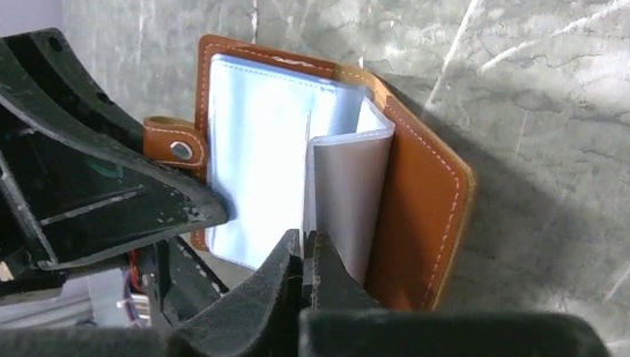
the surface at [53, 259] depth estimate = 220 mm
the surface at [39, 206] ↔ the surface at [72, 254] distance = 25 mm
depth of the surface at [584, 46] = 121 mm
the surface at [244, 209] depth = 220 mm
sensor-to-surface at [72, 254] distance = 224 mm
relative depth the surface at [39, 206] wrt the surface at [461, 38] = 66 mm
depth at the surface at [176, 21] = 336 mm
estimated 3D distance, the surface at [244, 209] to the surface at [53, 259] = 85 mm
